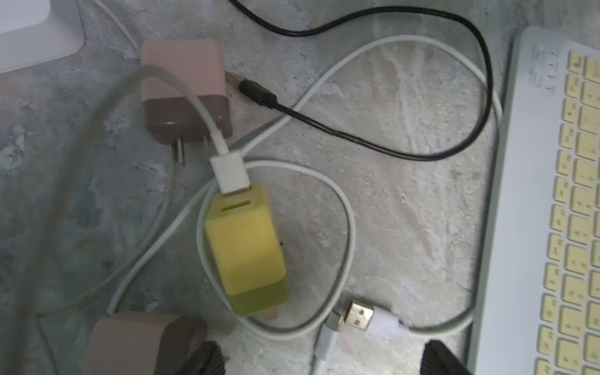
The yellow charger at (245,251) is at a depth of 13 centimeters.
From the camera's viewpoint, the farther of the point at (236,277) and the point at (366,168) is the point at (366,168).
Between the point at (366,168) and the point at (236,277), the distance is 9 centimeters.
The point at (360,43) sits 19 centimeters from the camera.
The direct distance between the yellow charger at (245,251) and the point at (342,32) works out to 15 centimeters.
